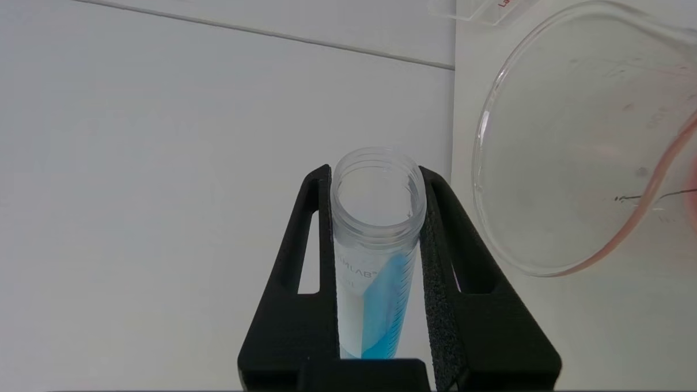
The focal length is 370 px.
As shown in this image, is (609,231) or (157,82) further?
(157,82)

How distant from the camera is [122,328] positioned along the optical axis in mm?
314

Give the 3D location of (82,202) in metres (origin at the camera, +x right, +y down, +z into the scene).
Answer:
(-0.232, 0.005, 0.318)

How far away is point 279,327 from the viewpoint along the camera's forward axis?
0.07 m

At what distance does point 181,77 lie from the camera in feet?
1.15

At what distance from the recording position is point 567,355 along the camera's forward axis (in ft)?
0.81

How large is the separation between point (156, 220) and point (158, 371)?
0.13 m

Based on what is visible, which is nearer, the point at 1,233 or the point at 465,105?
the point at 1,233

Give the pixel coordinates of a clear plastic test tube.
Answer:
(374, 265)

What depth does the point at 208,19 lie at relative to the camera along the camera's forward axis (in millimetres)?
363

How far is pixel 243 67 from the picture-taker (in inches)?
14.39

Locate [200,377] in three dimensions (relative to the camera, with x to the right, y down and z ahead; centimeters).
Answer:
(-13.0, 16.0, 32.3)

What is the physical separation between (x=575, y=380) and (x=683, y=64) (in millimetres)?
190

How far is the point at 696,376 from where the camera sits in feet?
0.56

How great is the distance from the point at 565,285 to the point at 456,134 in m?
0.20

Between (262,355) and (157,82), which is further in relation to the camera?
(157,82)

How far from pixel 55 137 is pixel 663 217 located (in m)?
0.44

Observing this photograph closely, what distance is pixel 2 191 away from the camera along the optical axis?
305mm
